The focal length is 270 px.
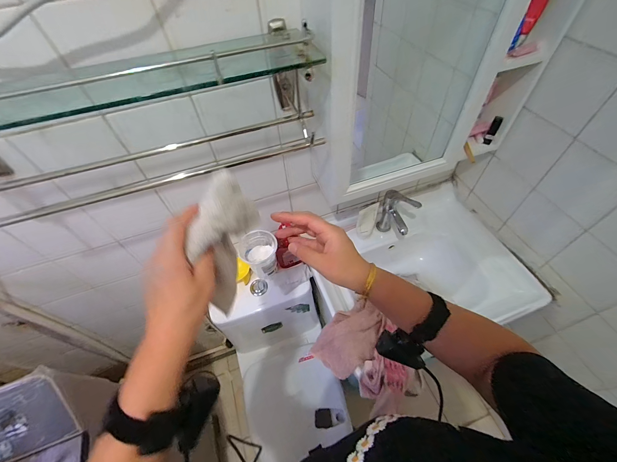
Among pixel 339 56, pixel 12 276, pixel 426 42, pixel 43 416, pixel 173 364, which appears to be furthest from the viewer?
pixel 426 42

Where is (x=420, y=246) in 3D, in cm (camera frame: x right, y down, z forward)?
(41.2, 5.7, 100.8)

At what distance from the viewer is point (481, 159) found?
891 mm

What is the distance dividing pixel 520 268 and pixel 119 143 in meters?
1.11

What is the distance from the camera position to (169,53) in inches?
17.55

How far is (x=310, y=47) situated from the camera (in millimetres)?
428

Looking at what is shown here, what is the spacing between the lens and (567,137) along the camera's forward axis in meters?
0.63

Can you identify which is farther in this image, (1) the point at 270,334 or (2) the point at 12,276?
(1) the point at 270,334

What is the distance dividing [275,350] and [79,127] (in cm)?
88.6

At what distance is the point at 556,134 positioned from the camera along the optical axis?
0.66 metres

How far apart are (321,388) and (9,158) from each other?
1.04m

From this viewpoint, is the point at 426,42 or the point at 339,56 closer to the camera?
the point at 339,56

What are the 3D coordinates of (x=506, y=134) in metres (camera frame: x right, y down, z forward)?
(0.556, -0.273, 0.767)

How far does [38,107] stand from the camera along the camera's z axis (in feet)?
1.45

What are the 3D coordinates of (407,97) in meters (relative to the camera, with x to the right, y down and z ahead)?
(0.433, -0.585, 1.192)

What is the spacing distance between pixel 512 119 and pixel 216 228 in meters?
0.84

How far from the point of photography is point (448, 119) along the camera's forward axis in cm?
96.1

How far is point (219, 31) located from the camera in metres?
0.45

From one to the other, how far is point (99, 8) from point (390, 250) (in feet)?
3.12

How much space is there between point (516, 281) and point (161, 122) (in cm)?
105.3

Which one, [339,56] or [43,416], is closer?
[339,56]

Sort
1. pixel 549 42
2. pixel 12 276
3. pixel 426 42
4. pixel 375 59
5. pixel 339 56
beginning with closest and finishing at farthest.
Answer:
pixel 339 56, pixel 549 42, pixel 12 276, pixel 426 42, pixel 375 59

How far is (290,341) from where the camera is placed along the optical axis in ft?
3.43
